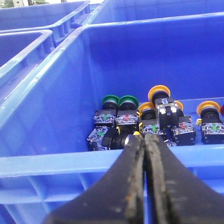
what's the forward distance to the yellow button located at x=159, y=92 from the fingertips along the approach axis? 281 mm
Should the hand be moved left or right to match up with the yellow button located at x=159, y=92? Right
